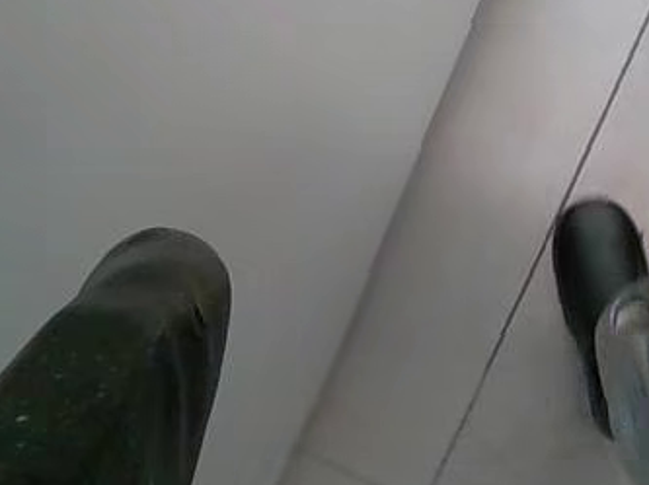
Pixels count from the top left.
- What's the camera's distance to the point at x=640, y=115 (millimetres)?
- 576 mm
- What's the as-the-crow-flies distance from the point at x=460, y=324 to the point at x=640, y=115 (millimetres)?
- 213 mm
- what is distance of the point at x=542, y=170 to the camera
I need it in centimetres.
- 60.4 cm
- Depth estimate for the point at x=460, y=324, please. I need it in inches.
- 24.8 in
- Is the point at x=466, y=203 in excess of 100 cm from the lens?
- Nope
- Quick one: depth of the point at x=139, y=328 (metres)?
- 0.078 m
